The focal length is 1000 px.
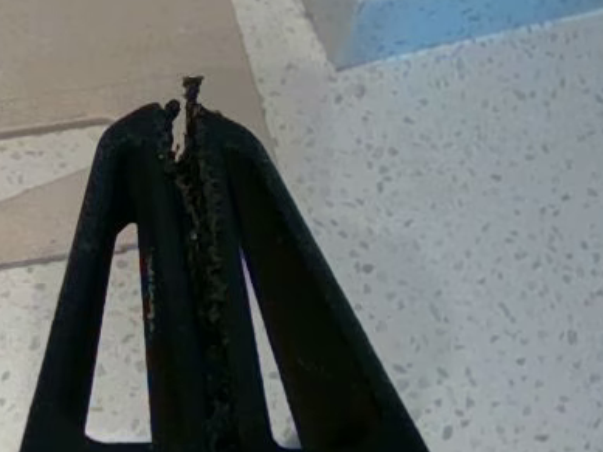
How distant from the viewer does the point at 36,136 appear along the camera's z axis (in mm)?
333

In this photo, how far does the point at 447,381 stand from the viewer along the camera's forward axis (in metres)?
0.33

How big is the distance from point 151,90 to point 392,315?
0.360 feet

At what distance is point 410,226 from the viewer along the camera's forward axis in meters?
0.35

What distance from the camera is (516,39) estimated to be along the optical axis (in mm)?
389

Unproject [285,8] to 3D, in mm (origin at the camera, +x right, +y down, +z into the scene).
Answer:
(-7, -79, 371)

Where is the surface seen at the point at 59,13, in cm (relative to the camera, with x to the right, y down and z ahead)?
(-8.7, -7.7, 34.9)

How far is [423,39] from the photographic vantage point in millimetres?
371

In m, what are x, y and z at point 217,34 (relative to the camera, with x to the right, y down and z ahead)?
(-0.031, -0.068, 0.357)

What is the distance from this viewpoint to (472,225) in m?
0.35

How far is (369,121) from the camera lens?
1.182ft

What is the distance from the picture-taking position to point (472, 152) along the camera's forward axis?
0.36 metres

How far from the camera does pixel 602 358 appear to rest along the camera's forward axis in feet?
1.11
